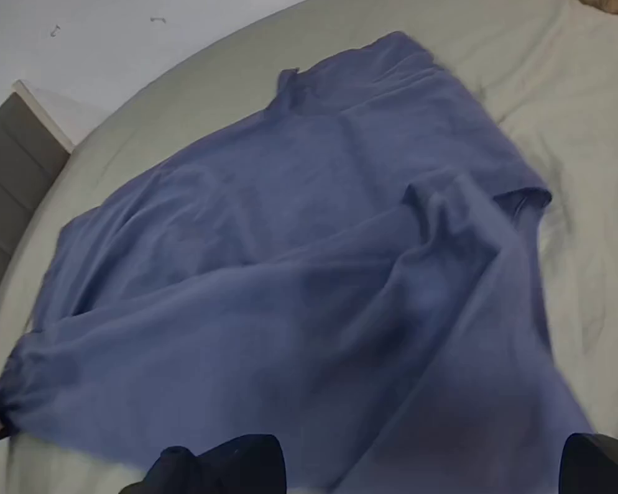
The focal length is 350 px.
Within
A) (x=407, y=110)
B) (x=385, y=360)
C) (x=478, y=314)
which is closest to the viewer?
(x=478, y=314)

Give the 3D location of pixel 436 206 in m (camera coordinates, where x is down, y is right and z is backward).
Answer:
(-0.026, 0.076, -0.205)

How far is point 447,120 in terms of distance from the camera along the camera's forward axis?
245 millimetres

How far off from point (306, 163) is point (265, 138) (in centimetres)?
8.8

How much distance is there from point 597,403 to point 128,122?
0.996 meters

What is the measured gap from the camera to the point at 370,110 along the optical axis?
0.979 ft

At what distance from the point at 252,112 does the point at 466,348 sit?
387mm

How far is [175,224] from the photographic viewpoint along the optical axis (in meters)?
0.339

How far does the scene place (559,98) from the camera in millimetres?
230

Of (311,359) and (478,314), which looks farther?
(311,359)

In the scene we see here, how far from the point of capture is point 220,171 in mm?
358

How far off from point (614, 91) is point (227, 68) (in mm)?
638

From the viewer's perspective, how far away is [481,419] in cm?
14.0

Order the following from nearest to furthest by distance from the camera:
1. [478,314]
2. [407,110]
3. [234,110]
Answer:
[478,314] < [407,110] < [234,110]

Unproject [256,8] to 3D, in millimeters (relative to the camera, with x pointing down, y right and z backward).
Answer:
(-680, -199, -892)

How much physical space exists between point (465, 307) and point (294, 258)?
4.63 inches

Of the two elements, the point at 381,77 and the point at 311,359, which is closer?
the point at 311,359

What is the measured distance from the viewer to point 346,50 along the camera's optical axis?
43.8cm

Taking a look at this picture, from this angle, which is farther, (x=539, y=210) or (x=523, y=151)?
(x=523, y=151)

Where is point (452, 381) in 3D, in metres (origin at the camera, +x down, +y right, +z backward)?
(0.067, 0.068, -0.154)

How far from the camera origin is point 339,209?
245 mm

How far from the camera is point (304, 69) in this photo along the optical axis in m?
0.459

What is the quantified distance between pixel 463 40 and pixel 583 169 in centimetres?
25.5
